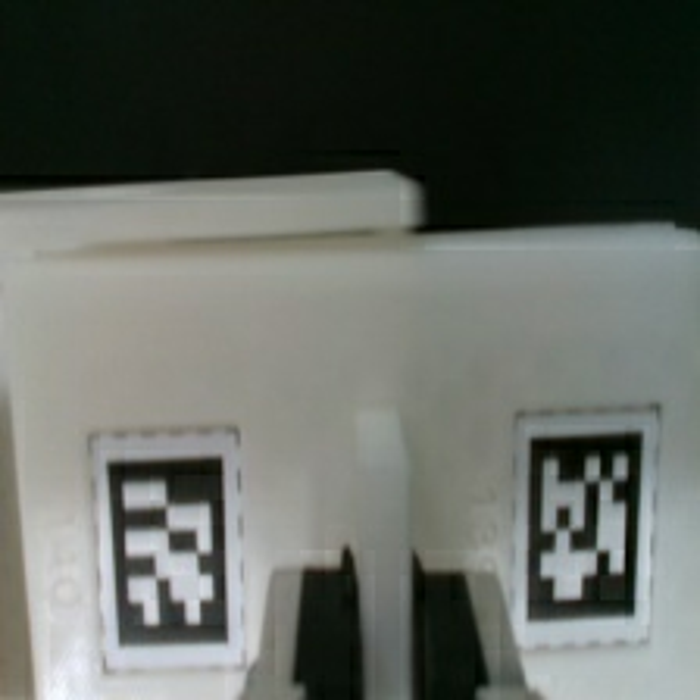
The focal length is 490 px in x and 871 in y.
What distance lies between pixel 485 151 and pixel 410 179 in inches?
0.86

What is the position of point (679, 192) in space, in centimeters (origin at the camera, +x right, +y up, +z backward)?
(9.4, 2.5, -14.4)

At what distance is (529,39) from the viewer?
0.459 ft

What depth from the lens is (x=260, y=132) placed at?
143 millimetres

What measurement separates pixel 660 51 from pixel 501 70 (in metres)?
0.045

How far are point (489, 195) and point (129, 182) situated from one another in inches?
4.14

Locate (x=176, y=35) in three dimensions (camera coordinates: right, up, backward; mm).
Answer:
(-50, 49, -140)

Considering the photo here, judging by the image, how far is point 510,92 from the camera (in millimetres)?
141

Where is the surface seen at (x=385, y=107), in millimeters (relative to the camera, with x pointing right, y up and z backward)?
(9, 38, -142)

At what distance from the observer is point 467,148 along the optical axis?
142 mm

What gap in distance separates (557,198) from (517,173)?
0.013 metres

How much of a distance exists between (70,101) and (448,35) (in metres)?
0.109

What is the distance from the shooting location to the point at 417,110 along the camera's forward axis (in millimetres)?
142

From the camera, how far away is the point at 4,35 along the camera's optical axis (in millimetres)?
141

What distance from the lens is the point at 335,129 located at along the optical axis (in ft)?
0.466

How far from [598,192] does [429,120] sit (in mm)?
50

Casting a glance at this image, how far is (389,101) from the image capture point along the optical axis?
141 millimetres

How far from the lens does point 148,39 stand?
0.461 ft
